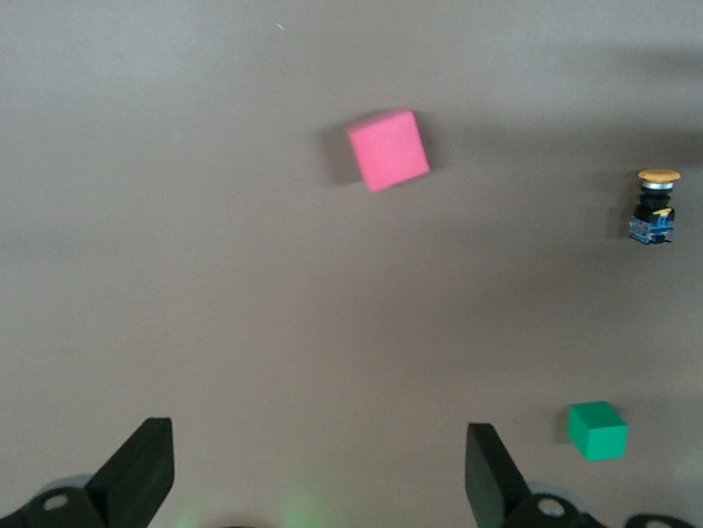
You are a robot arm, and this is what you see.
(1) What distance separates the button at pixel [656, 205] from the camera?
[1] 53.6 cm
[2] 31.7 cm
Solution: 1
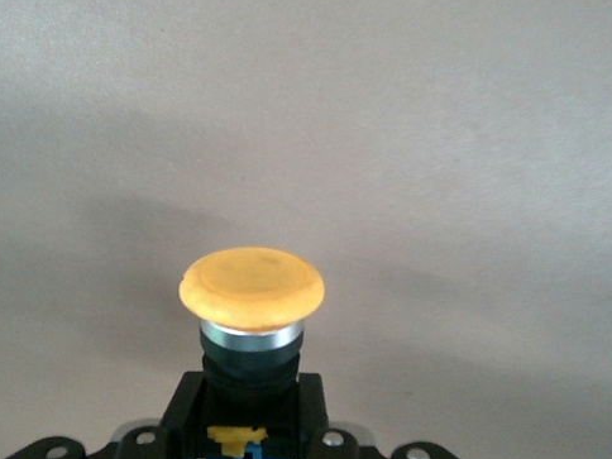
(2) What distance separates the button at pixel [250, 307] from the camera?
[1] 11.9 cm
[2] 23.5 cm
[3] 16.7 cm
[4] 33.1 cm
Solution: 1
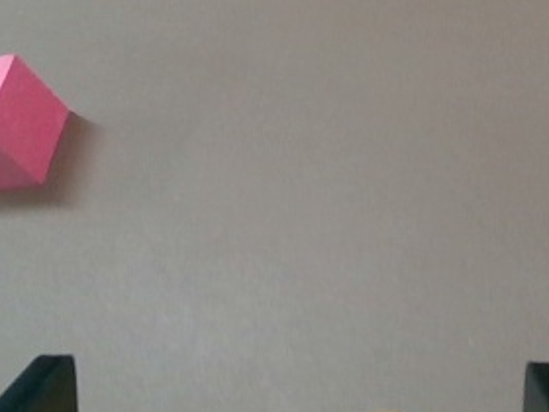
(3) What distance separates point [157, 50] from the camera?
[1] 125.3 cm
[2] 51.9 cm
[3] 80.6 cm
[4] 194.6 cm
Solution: 2
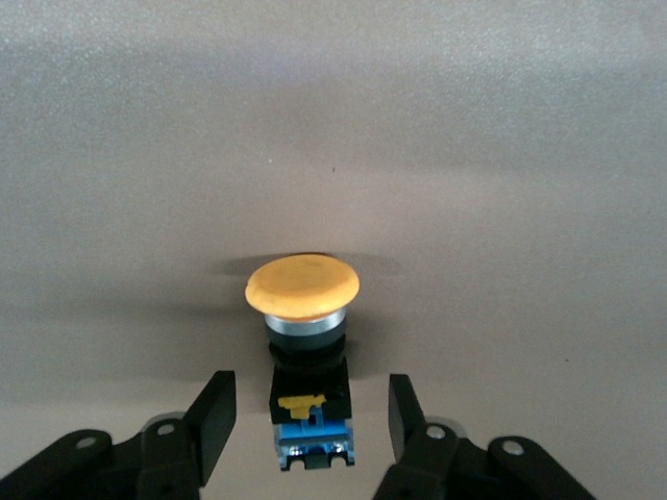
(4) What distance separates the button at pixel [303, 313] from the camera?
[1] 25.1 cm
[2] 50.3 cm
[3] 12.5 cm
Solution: 3
